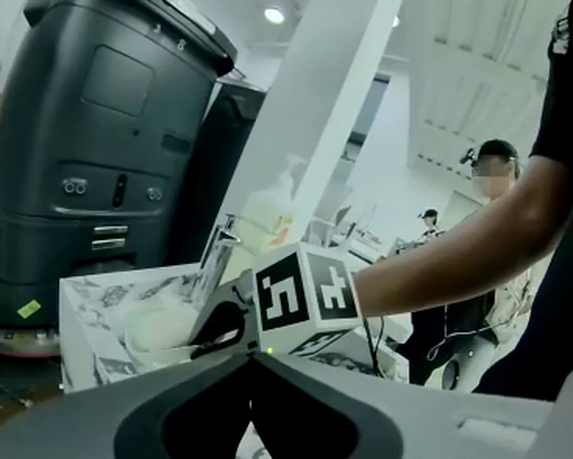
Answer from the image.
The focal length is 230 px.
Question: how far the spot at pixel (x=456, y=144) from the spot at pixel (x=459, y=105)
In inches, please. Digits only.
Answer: 48.5

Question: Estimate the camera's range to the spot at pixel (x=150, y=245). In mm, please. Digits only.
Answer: 677

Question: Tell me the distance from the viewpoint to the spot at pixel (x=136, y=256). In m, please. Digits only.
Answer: 0.643

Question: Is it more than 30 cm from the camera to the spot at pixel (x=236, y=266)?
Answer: Yep

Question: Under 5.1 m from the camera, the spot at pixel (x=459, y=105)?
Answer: Yep

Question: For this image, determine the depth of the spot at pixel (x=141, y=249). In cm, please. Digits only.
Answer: 64.6

